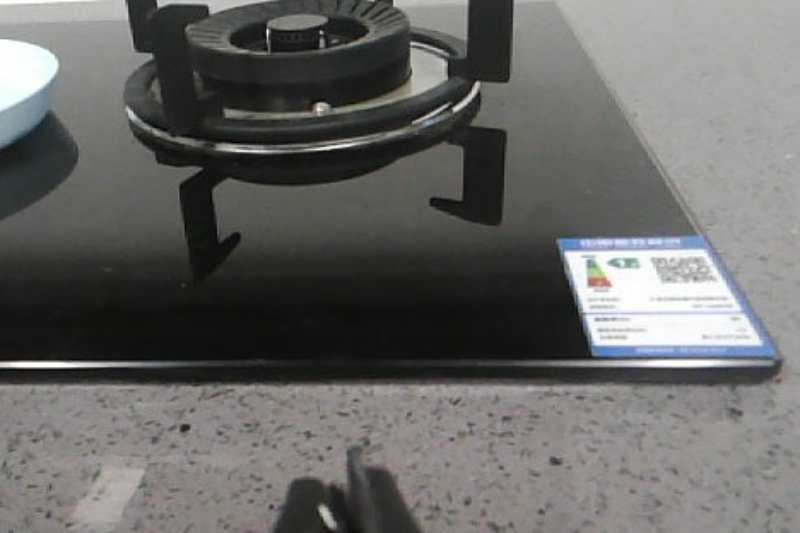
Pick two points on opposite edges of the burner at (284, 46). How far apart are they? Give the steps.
Real size ≈ 15.4 cm
Opposite edges: (152, 59), (510, 26)
Size in pixels = √((510 - 152)² + (59 - 26)²) = 360 px
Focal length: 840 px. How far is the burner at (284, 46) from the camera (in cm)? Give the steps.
Distance = focal length · real size / size in pixels = 840 · 15.4 / 360 = 35.9 cm
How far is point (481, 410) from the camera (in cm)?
21.5
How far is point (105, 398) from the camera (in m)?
0.229
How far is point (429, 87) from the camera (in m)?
0.399
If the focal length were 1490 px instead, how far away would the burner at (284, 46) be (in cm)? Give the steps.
Distance = focal length · real size / size in pixels = 1490 · 15.4 / 360 = 63.7 cm
